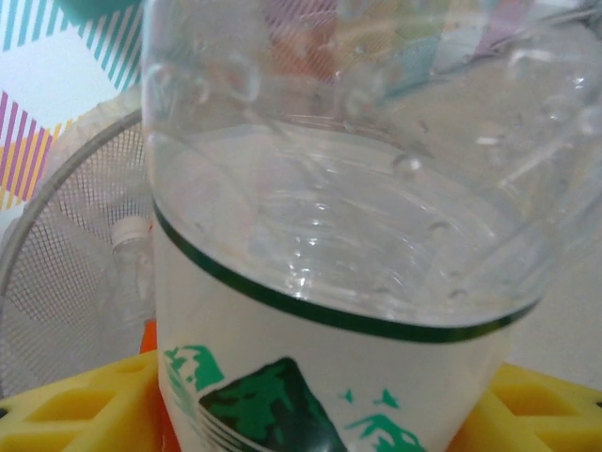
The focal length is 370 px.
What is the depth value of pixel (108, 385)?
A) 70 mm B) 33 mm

A

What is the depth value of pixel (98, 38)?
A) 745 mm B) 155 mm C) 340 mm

C

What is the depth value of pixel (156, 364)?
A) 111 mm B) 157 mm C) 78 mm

C

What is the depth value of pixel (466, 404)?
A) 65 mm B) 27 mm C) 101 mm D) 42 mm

A

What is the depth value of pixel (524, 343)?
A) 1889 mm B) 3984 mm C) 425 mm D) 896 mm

C

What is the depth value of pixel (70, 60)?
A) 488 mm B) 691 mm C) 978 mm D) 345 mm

D

